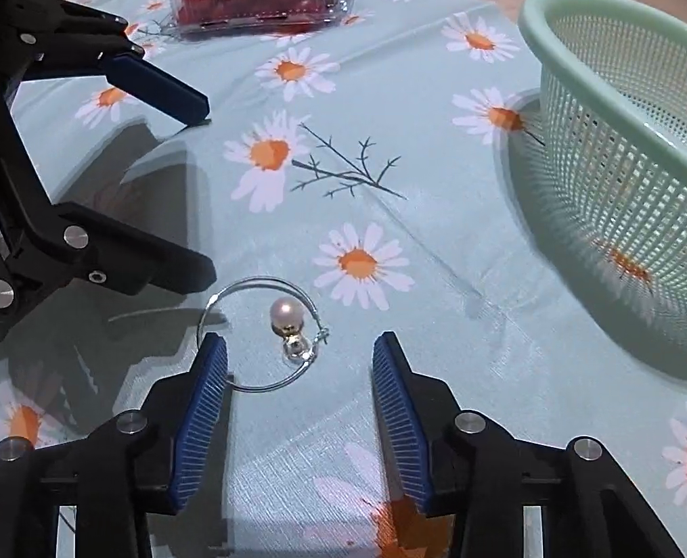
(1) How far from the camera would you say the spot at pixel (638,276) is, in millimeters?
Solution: 155
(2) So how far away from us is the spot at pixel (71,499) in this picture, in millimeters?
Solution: 61
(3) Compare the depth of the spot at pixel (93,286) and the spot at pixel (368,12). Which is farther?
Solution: spot at pixel (368,12)
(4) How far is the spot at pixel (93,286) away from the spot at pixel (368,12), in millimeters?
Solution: 297
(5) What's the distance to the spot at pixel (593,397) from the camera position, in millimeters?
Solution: 130
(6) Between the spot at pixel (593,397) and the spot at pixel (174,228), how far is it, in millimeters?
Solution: 182
